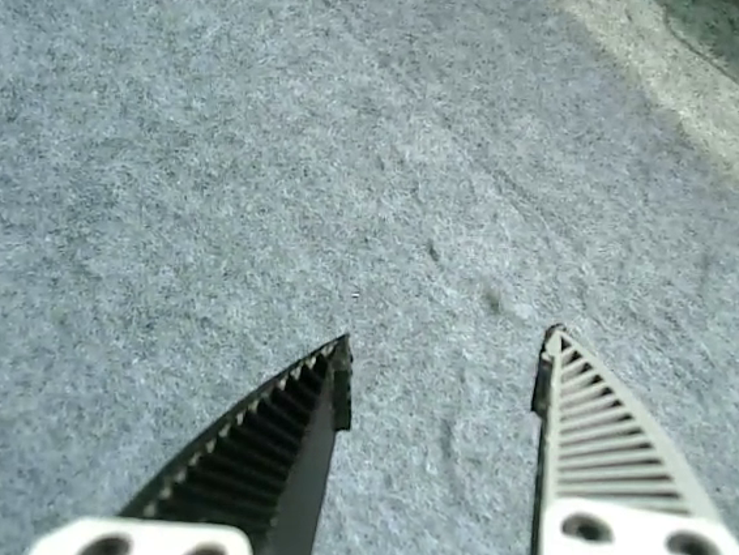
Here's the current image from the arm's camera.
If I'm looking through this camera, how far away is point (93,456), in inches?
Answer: 7.1
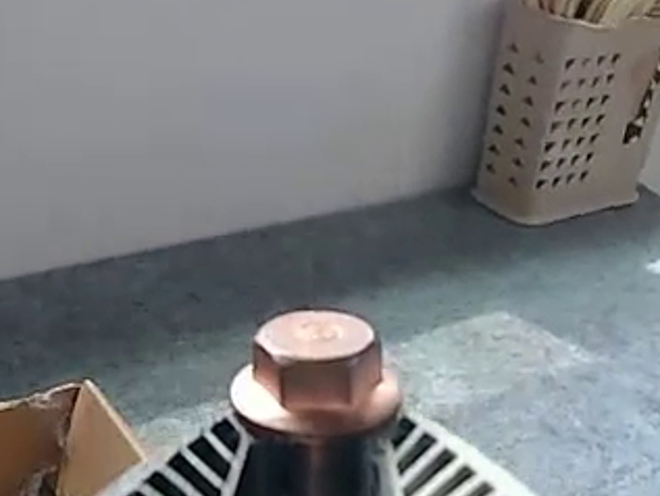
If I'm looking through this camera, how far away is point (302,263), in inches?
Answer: 24.2
